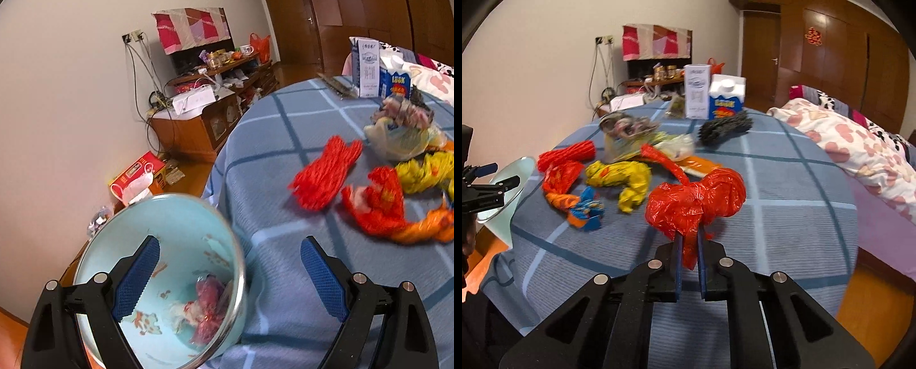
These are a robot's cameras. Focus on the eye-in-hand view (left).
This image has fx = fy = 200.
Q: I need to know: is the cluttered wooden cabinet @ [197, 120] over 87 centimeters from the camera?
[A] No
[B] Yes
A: B
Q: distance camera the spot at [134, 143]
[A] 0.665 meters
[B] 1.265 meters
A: B
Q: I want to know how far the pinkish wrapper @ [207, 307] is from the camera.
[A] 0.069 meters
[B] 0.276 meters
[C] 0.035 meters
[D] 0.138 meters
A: B
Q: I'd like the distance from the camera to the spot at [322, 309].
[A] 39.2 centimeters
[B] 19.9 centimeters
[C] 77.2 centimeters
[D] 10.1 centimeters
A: D
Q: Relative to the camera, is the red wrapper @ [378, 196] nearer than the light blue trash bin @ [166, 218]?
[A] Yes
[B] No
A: A
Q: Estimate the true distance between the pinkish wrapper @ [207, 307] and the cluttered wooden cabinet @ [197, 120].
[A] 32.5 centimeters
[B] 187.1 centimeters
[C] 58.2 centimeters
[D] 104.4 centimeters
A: D
